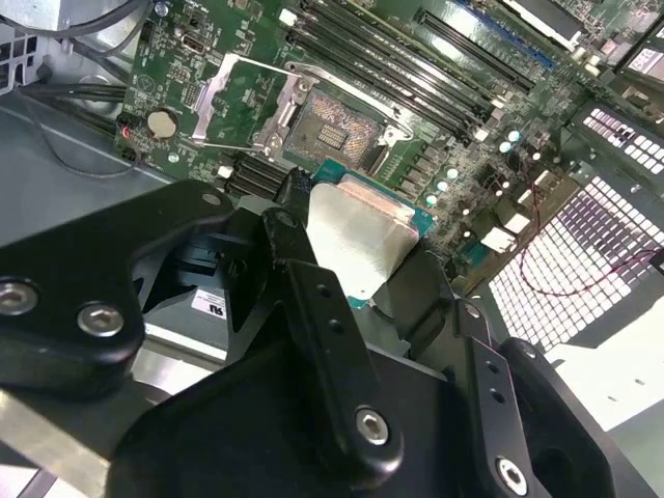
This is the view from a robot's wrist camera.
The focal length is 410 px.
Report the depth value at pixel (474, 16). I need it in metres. about 0.255 m
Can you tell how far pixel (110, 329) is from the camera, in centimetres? about 5.9 cm
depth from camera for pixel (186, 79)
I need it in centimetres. about 28.2 cm
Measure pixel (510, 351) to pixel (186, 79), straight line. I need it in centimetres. about 26.8 cm
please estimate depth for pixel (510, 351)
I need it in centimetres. about 11.1 cm
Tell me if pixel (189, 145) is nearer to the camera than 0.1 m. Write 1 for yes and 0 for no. 0
